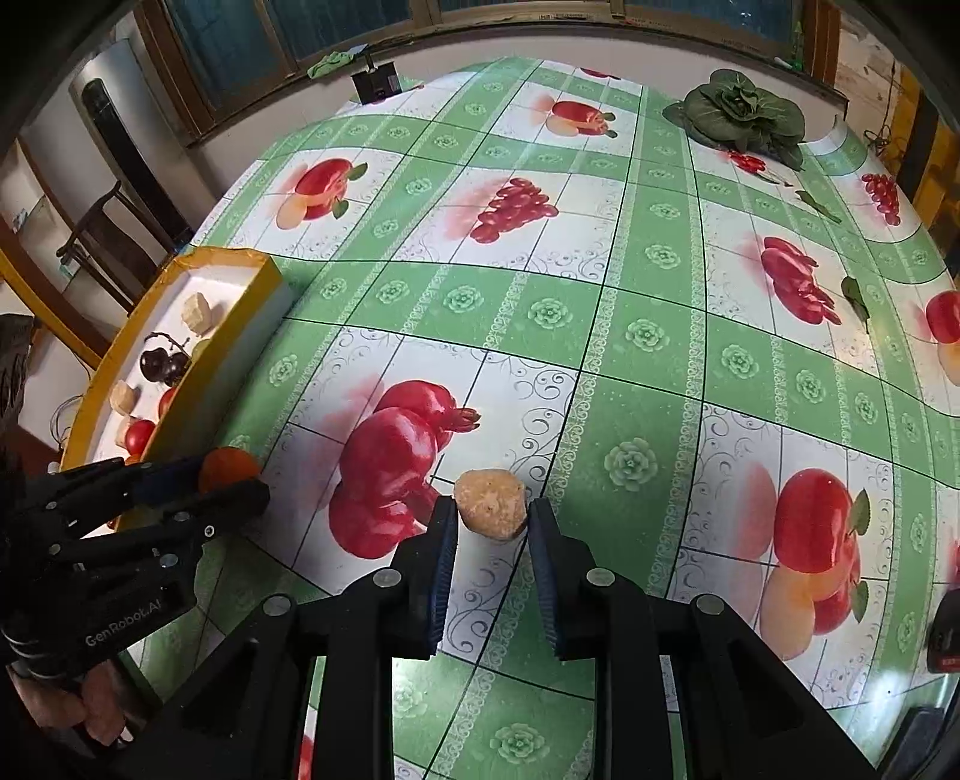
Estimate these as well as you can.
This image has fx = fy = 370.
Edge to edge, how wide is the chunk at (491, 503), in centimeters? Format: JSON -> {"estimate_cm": 2.2}
